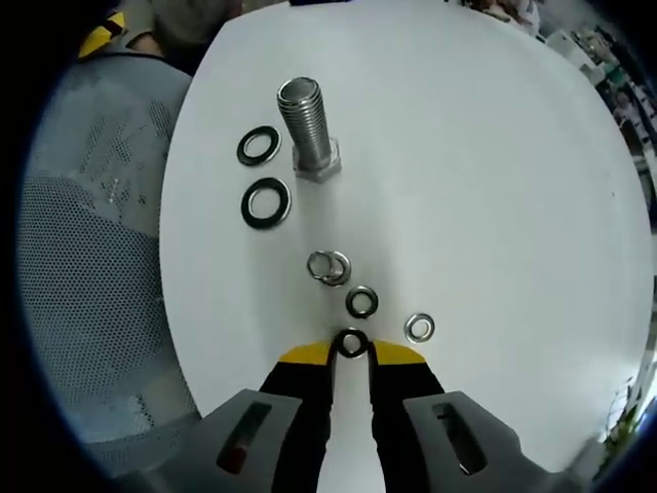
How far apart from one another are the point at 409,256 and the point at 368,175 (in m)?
0.059

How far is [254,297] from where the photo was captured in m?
0.132

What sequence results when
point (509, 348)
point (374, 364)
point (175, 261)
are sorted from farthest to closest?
point (175, 261)
point (509, 348)
point (374, 364)

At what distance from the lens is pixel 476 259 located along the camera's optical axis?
0.127 meters

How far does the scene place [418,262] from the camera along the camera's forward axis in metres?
0.129

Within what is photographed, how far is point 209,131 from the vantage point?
15.2 centimetres

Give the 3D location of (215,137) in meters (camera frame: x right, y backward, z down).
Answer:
(-0.111, -0.150, -0.098)

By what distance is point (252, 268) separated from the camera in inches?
5.29

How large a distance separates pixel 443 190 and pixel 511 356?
0.466 ft

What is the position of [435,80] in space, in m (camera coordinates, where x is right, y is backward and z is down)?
(0.090, -0.147, -0.160)

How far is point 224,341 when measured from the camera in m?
0.129

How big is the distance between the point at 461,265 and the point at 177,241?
21.3 centimetres

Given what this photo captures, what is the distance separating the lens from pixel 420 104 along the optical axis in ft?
0.472

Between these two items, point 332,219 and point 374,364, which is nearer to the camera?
point 374,364

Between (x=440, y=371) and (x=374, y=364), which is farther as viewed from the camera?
(x=440, y=371)

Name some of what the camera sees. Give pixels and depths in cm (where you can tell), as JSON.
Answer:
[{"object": "bolt", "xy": [305, 125], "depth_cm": 8.8}, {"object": "chair", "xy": [92, 257]}, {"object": "washers", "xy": [266, 202], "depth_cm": 13.8}, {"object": "table", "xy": [493, 185], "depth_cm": 13.3}]

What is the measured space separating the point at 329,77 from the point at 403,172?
116 mm

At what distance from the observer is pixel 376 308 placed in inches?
4.96
